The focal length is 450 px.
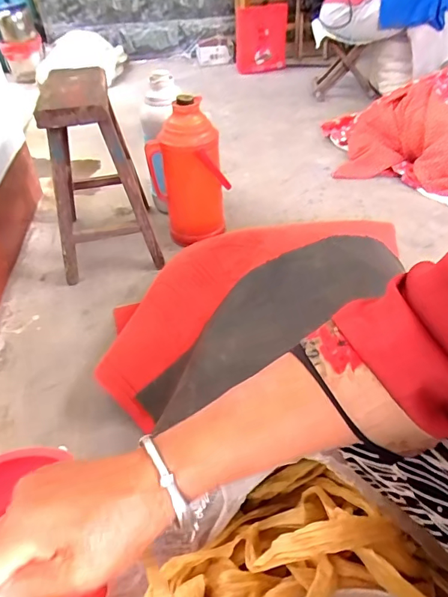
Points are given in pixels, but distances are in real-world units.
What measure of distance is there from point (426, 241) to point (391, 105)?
0.67m

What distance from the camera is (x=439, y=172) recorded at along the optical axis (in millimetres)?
1454

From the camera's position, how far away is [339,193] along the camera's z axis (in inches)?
58.83

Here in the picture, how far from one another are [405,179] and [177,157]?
2.810ft

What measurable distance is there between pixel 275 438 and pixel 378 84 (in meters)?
2.49

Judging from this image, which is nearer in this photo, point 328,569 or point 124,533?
point 124,533

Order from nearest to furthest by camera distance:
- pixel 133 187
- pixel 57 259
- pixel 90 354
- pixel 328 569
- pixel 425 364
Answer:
pixel 425 364 < pixel 328 569 < pixel 90 354 < pixel 133 187 < pixel 57 259

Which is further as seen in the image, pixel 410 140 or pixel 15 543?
pixel 410 140

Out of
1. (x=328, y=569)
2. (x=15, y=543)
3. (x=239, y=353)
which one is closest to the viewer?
(x=15, y=543)

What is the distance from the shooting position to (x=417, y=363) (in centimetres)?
26.4

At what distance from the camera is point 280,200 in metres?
1.50

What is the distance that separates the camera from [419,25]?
2.01 metres

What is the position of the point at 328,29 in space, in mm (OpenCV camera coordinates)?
(508, -1304, 2160)

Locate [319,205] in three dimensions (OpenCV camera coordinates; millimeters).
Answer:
(313, -307, 1462)

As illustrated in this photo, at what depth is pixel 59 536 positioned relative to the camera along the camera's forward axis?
0.23 meters

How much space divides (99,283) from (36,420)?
414mm

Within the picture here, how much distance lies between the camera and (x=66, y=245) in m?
1.10

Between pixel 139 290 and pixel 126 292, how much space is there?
3.2cm

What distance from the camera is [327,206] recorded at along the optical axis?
1.45 m

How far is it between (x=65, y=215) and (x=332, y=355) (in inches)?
37.02

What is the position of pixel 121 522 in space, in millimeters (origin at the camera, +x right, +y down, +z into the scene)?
(-55, 120, 240)

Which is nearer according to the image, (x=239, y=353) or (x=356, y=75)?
(x=239, y=353)

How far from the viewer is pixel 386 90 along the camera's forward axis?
229.9 centimetres
